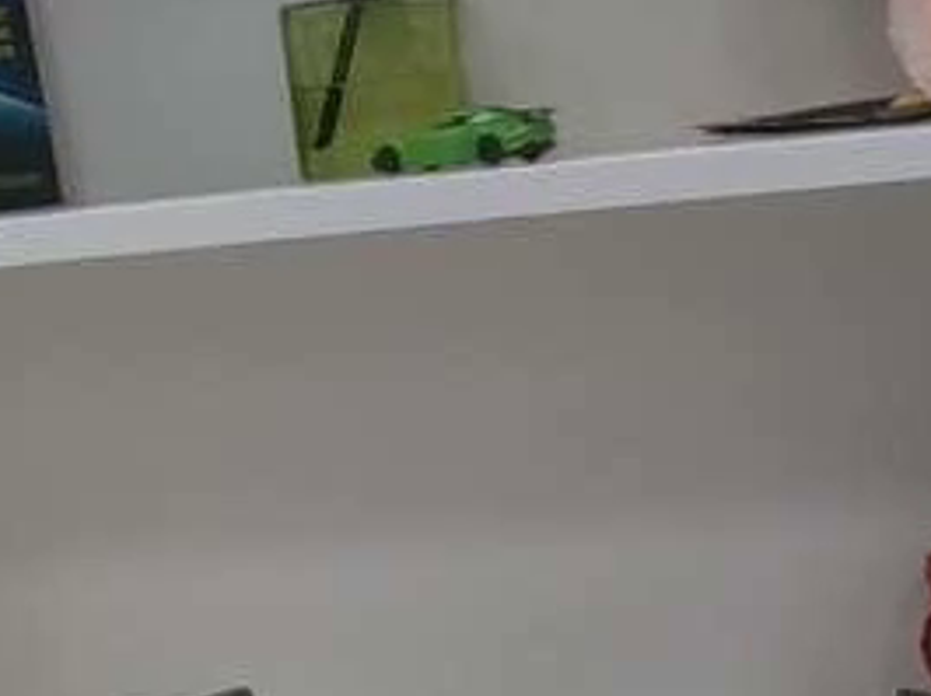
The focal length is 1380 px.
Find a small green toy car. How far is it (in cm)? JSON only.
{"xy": [488, 134], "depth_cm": 54.2}
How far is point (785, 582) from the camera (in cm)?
75.7
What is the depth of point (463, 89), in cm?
66.5
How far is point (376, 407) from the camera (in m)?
0.759
